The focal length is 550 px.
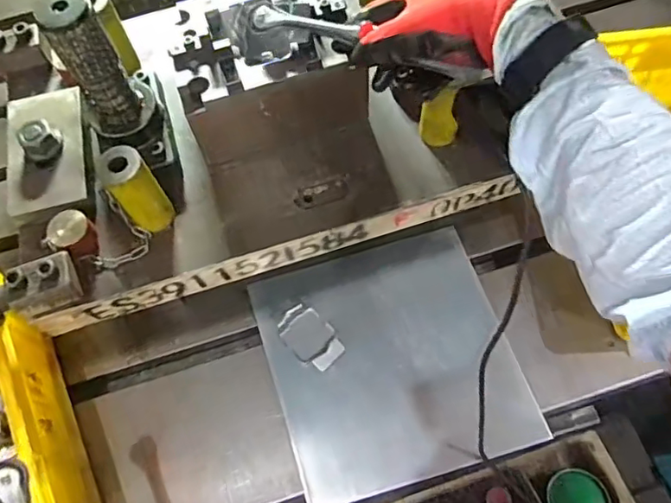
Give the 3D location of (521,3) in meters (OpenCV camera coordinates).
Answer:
(0.120, -0.160, 0.356)

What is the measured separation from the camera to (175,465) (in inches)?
23.53

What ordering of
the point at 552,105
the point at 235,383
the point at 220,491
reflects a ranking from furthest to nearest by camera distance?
1. the point at 235,383
2. the point at 220,491
3. the point at 552,105

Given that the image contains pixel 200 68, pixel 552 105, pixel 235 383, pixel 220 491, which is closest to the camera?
pixel 552 105

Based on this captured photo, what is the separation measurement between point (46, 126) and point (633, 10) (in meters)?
0.87

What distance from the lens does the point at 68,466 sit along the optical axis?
56.6cm

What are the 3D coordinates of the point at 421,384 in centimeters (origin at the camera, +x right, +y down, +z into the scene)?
(9.5, 14.7, 61.4)

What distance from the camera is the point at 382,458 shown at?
580 millimetres

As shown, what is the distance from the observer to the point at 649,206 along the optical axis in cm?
31.8

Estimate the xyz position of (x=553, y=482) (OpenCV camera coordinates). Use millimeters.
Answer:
(268, 284, 680)

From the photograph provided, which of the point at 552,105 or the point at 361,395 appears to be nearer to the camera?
the point at 552,105

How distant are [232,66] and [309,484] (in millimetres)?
424

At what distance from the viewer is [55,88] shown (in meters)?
0.63

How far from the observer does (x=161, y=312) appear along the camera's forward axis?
651 millimetres

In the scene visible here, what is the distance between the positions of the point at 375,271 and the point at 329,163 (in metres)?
0.16

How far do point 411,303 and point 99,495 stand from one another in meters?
0.40

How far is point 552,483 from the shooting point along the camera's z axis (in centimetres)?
68.2

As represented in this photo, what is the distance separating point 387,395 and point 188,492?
0.770 feet

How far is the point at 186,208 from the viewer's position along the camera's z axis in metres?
0.57

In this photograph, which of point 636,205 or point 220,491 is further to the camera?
point 220,491

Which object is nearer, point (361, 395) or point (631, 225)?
point (631, 225)

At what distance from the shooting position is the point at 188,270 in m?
0.55

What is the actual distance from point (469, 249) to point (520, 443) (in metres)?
0.23
